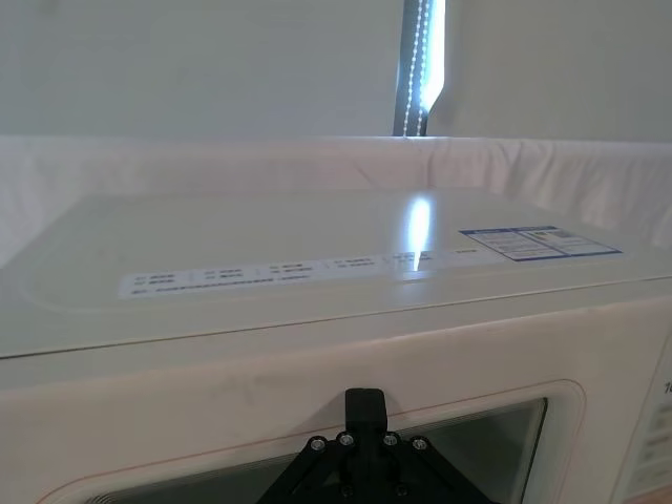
Pick the nearer of the spot at pixel 278,43 and the spot at pixel 193,466.

The spot at pixel 193,466.

Depth reading at the spot at pixel 329,37?

About 68.3 cm.

please estimate depth for the spot at pixel 219,459

About 16.9 cm.

